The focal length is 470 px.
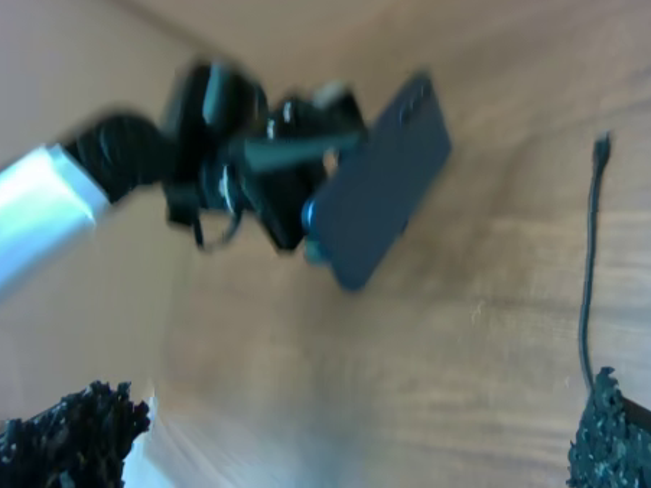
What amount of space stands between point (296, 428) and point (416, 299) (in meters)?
0.235

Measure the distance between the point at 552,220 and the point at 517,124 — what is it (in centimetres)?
10.9

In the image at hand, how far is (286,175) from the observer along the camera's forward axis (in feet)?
1.141

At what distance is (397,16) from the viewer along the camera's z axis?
0.645m

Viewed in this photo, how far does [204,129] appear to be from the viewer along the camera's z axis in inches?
15.43

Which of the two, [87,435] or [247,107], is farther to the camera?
[247,107]

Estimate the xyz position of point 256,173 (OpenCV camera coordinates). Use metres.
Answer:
(-0.046, -0.048, 0.323)

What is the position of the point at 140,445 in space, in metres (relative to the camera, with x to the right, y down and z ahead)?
(-0.361, 0.396, 0.949)

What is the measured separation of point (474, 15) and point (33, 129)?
76.5 cm

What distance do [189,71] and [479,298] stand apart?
0.321 metres

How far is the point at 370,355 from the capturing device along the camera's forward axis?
51.5 centimetres

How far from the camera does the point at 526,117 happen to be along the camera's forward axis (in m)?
0.434

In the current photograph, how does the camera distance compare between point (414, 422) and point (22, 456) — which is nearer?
point (22, 456)

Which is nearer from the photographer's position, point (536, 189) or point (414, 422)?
point (536, 189)

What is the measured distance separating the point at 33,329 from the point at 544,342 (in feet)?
2.786

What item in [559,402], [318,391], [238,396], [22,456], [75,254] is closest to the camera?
[22,456]

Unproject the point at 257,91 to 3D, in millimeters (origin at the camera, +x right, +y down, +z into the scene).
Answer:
(-59, -135, 419)

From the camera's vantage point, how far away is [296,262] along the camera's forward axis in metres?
0.680

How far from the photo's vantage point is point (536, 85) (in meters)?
0.434

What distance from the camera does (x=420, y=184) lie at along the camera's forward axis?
13.49 inches

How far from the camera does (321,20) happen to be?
0.799 meters

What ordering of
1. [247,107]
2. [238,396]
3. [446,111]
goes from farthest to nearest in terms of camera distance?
[238,396], [446,111], [247,107]

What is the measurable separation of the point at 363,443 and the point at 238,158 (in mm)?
333
